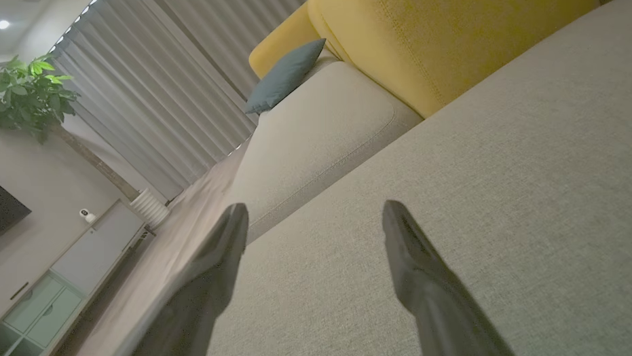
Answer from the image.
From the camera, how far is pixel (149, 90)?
3.8m
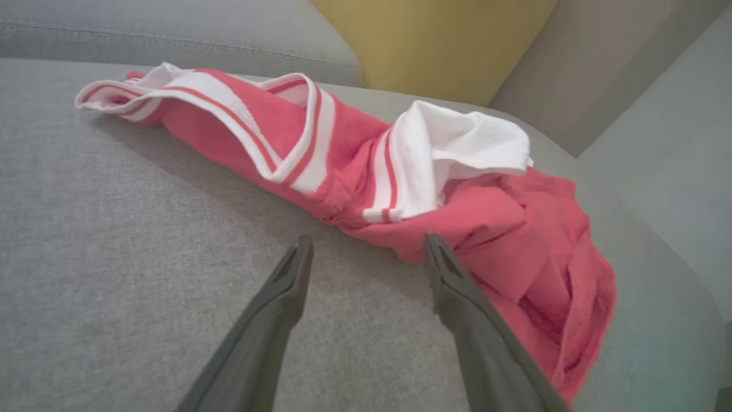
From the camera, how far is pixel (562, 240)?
0.2m
